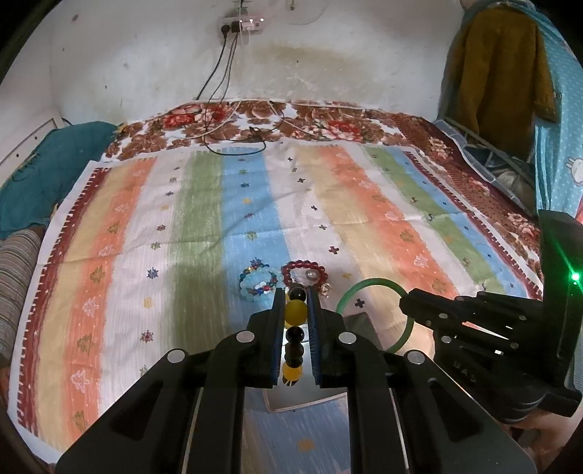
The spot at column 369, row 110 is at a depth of 37.4 inches.
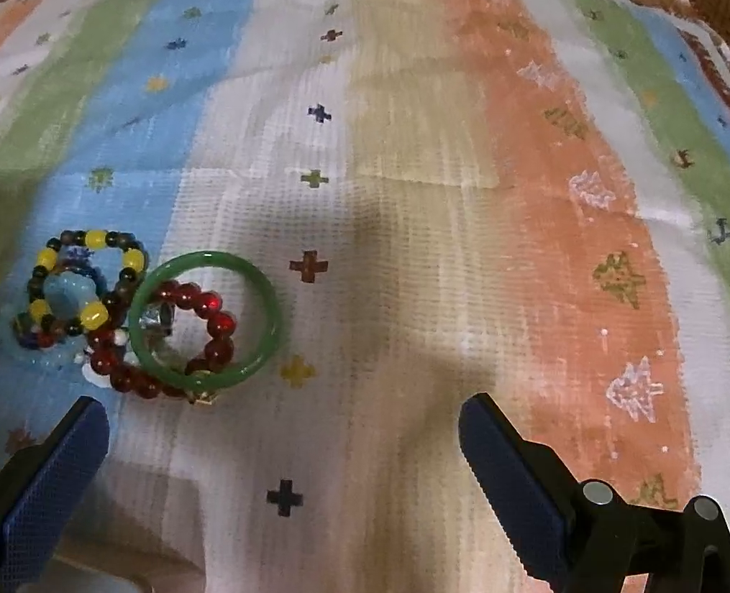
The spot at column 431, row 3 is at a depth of 14.9 inches.
